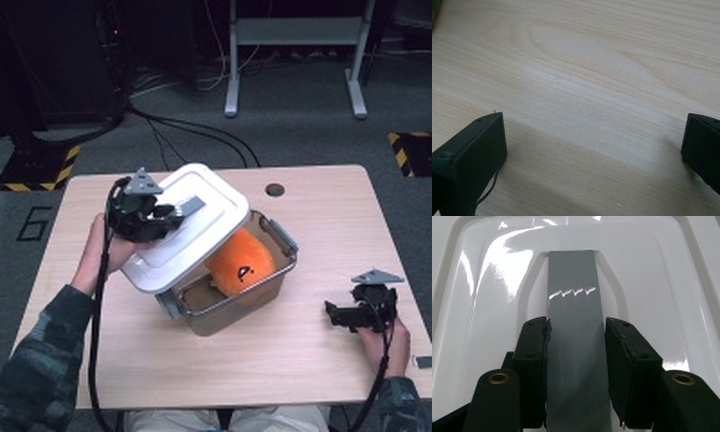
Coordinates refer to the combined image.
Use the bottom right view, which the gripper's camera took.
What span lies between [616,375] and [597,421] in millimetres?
17

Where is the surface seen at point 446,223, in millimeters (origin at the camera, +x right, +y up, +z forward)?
(-84, 65, 158)

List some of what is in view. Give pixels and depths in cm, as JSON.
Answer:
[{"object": "lid", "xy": [484, 304], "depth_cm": 13.9}, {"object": "grey strip", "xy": [576, 362], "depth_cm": 9.5}, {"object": "box", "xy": [695, 303], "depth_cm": 14.1}]

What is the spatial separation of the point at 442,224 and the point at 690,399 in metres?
0.170

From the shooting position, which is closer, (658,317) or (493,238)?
(658,317)

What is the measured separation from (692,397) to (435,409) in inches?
3.74

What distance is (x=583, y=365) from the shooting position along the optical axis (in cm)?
9.5

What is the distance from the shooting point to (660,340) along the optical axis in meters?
0.129

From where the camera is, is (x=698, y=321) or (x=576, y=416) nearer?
(x=576, y=416)

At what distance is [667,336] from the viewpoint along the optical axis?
13.0 centimetres

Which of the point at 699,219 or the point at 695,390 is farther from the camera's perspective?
the point at 699,219

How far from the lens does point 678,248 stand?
0.551 feet

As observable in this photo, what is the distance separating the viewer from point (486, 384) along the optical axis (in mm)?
65

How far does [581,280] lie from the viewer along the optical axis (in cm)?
11.9

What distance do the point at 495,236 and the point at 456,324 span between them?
7.1 centimetres

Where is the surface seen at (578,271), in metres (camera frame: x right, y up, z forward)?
(0.001, 0.025, 0.123)

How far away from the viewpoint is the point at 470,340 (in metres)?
0.124

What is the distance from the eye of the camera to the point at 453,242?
0.518ft
